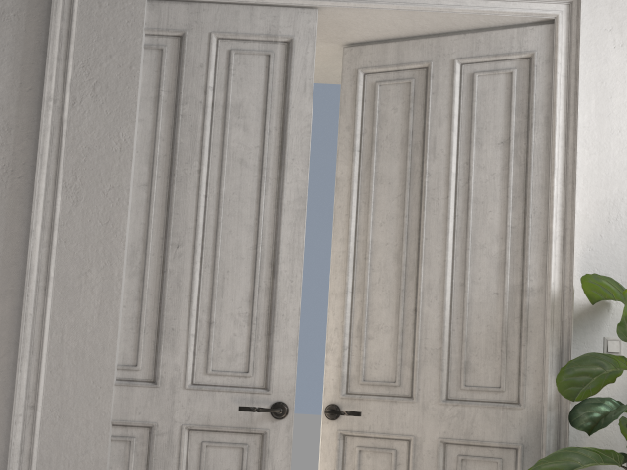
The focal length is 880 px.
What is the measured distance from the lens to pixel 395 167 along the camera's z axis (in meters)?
4.27

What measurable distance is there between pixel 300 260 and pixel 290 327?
0.30 metres

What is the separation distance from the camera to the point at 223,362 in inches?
151

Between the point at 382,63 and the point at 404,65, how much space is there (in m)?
0.12

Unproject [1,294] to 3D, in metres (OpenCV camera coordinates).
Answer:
(-1.37, 0.27, 3.87)

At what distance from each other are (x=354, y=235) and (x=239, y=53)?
3.31ft

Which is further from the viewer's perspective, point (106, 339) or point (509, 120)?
point (509, 120)

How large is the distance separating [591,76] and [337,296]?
1.53m

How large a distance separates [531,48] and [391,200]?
94 centimetres

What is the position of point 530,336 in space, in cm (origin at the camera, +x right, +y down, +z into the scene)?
(95, 45, 383)

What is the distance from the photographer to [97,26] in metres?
4.08

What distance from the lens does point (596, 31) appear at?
4036mm

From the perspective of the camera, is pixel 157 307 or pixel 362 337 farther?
pixel 362 337

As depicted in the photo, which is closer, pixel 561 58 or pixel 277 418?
pixel 277 418

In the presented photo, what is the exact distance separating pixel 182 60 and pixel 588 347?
2.22 m

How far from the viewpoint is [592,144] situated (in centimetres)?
394

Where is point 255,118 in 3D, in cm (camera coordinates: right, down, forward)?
(-26, -52, 404)

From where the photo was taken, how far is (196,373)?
12.6ft

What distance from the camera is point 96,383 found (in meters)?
3.79

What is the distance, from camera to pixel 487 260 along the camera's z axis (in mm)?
3995

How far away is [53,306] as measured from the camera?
12.7ft
